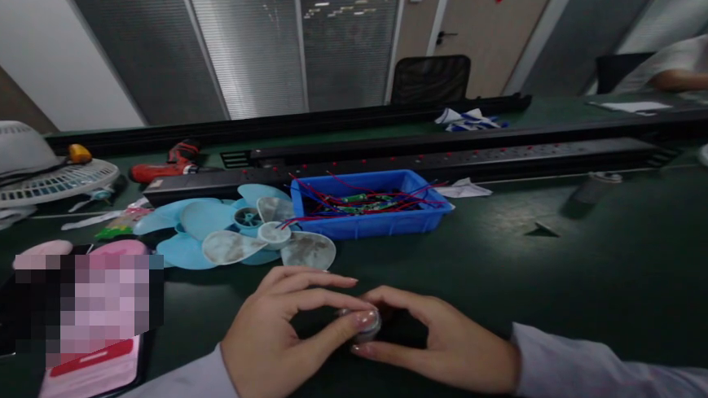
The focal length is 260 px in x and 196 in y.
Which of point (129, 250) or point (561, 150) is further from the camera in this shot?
point (561, 150)

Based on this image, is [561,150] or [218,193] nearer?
[218,193]

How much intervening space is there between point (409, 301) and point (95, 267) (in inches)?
12.00

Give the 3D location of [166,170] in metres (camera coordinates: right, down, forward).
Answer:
(-0.354, -0.072, 0.434)

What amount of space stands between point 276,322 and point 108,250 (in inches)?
11.72

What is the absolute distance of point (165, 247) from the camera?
0.937ft

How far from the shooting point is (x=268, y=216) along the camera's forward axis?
1.113ft

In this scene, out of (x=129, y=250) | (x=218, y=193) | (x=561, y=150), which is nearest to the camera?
(x=129, y=250)

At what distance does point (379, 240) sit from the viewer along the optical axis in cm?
36.4

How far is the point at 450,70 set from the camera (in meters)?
1.64

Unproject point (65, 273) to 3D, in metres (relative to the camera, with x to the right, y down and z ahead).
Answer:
(-0.295, 0.103, 0.220)

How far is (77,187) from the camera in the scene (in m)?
0.38

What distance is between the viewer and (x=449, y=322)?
0.21 meters

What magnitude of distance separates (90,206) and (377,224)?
502mm

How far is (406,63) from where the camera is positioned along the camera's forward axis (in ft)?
5.28

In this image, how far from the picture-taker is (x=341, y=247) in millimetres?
343

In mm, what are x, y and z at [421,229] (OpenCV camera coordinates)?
(89, 55, 370)

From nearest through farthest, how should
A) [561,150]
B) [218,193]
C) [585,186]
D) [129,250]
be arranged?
1. [129,250]
2. [218,193]
3. [585,186]
4. [561,150]

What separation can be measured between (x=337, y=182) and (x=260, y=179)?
131 millimetres

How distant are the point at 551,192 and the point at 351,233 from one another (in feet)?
1.24

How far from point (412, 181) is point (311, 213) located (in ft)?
0.57

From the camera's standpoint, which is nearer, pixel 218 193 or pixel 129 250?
pixel 129 250

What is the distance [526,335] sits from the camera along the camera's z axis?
0.22m
